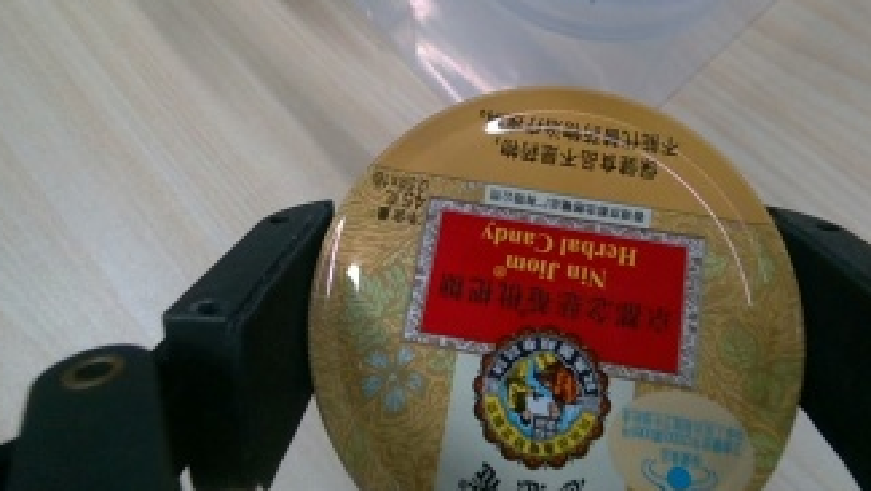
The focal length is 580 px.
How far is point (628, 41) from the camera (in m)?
0.229
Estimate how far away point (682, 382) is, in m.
0.073
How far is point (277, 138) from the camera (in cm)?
21.0
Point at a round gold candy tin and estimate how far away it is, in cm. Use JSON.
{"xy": [558, 342], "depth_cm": 7.4}
